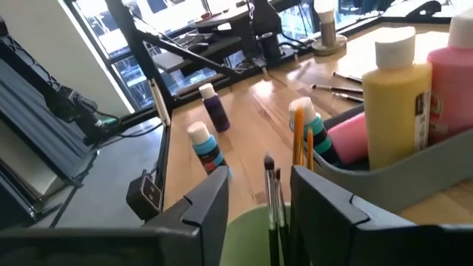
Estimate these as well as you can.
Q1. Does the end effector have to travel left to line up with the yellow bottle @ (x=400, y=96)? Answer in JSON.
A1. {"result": false}

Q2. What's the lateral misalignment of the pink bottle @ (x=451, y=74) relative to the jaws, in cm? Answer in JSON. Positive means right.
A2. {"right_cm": 14.8}

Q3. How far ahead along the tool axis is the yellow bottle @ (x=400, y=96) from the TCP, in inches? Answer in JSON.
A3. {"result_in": 3.5}

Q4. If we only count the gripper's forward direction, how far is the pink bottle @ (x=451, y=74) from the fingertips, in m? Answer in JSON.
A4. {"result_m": 0.088}

